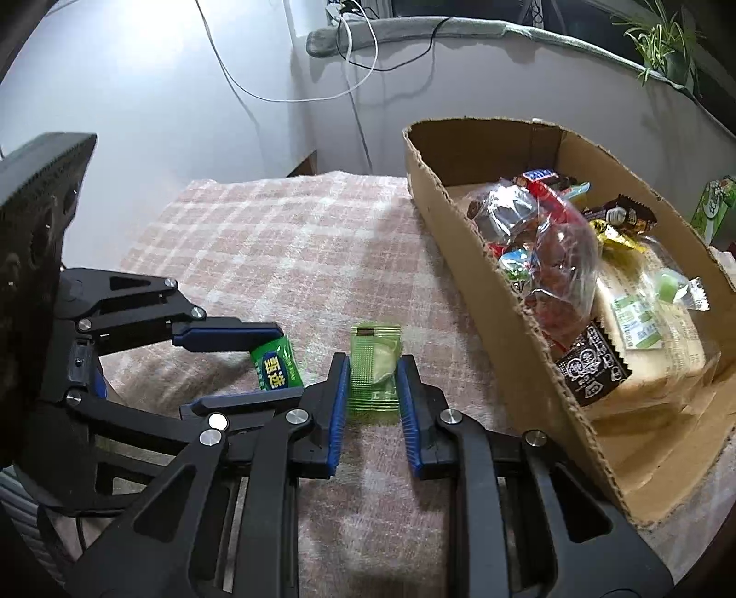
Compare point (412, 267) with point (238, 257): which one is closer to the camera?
point (412, 267)
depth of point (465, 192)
22.0 cm
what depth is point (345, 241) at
20.3 cm
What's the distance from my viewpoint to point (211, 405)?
9.2 cm
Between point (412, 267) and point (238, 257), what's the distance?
13.6 cm
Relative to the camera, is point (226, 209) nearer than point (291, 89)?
yep
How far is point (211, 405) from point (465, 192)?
23.0 cm
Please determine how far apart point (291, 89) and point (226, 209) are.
44.4 cm
